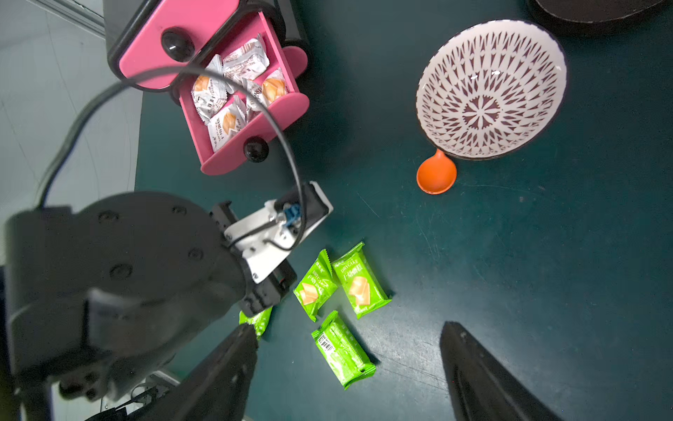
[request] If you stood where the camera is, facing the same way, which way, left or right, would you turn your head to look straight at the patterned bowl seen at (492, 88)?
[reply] Right
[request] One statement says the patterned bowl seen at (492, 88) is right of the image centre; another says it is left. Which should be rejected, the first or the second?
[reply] The second
